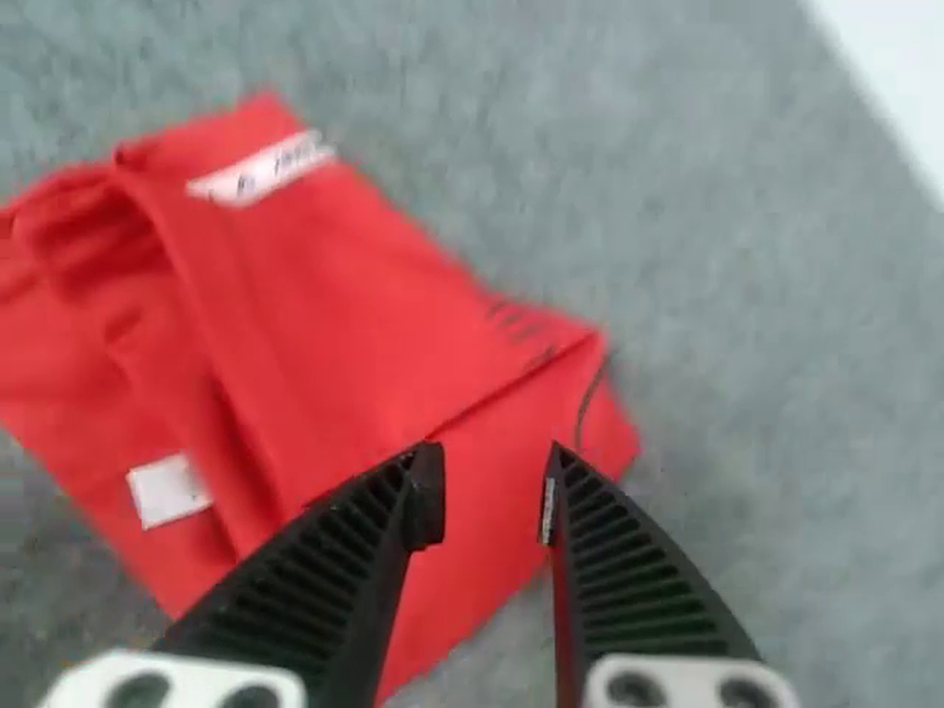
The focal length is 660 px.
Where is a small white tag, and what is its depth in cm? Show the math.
Pixel: (168, 493)
Opposite edges: (159, 461), (178, 518)
Span in the image = √((178 - 159)² + (518 - 461)²) = 60 px
Physical span ≈ 1.5 cm
Distance = focal length · physical span / span in the image = 660 · 1.5 / 60 = 16.5 cm
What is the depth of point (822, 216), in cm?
27.4
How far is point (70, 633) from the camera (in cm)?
18.8
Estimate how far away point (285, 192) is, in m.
0.195
